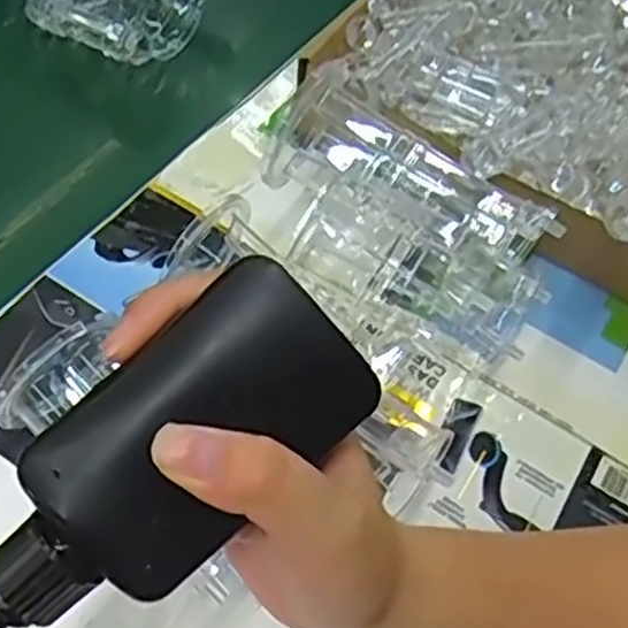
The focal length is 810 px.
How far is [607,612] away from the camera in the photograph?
0.308m

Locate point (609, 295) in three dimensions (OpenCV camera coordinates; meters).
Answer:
(0.176, -0.011, 0.497)

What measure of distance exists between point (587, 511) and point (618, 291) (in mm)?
144

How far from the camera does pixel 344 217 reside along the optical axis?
0.440 m

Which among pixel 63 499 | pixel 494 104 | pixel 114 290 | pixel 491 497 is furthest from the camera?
pixel 494 104

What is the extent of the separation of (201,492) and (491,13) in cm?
47.3

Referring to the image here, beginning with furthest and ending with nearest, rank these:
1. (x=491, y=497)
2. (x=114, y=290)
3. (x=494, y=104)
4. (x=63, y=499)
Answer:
(x=494, y=104), (x=114, y=290), (x=491, y=497), (x=63, y=499)

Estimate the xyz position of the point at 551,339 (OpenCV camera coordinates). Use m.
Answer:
(0.134, 0.015, 0.467)

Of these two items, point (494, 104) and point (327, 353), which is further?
point (494, 104)

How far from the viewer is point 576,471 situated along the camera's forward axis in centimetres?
42.3

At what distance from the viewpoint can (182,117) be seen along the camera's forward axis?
633 mm

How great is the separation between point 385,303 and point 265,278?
0.807 ft

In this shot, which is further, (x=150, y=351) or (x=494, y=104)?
(x=494, y=104)

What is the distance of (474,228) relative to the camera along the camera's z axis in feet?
1.379

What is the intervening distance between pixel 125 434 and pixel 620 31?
52.5 cm

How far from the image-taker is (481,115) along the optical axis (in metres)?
0.492

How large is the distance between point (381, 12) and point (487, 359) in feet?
0.790

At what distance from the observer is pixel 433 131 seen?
0.503m

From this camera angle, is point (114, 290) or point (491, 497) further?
point (114, 290)

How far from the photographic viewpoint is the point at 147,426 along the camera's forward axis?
20.7 cm

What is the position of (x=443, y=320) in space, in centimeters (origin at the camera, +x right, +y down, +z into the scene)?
(7.0, 0.4, 44.8)

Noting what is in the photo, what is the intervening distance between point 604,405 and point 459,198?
0.141 metres

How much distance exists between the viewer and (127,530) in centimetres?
20.8
